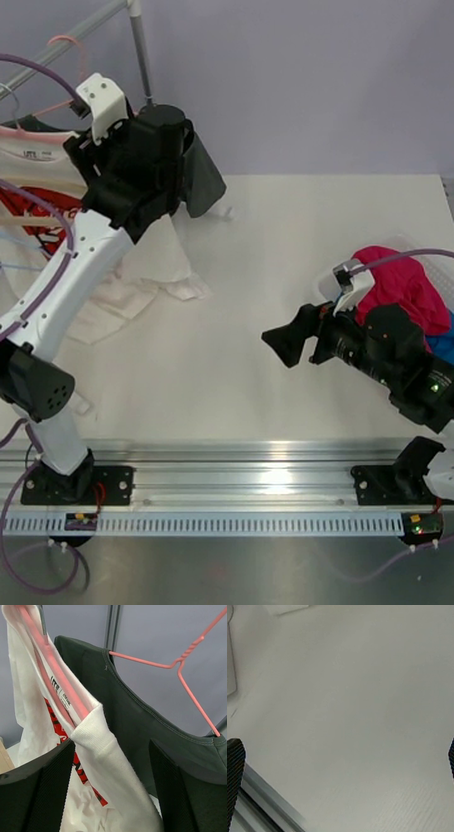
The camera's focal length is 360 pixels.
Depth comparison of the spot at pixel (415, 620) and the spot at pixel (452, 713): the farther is the spot at pixel (415, 620).
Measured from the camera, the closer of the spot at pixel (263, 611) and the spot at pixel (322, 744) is the spot at pixel (322, 744).
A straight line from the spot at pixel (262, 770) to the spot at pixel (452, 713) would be 0.254 m long.
